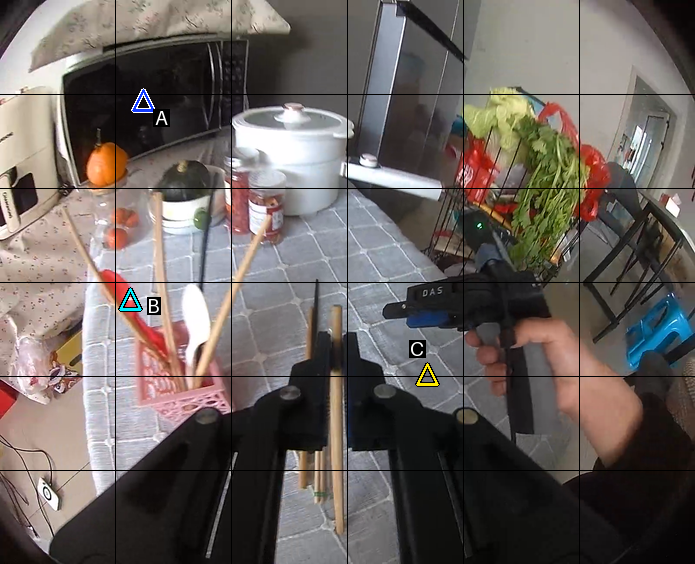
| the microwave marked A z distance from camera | 348 millimeters. |
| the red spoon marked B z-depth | 182 millimeters. |
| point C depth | 309 millimeters. |
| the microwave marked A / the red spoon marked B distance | 460 millimeters. |
